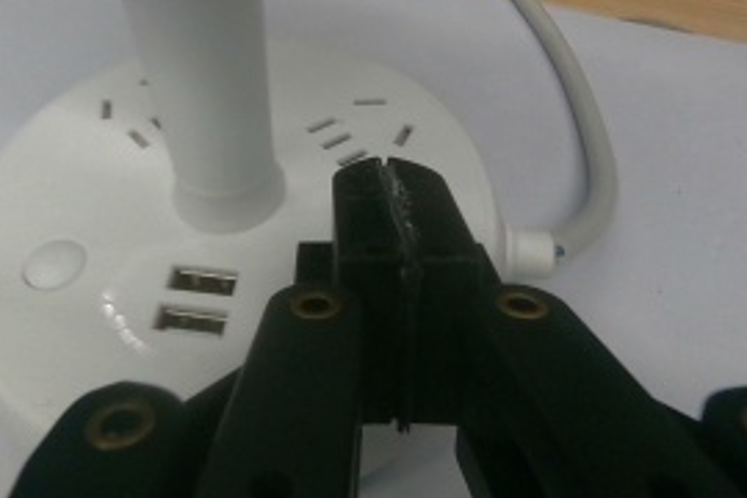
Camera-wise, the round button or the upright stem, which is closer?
Going with the upright stem.
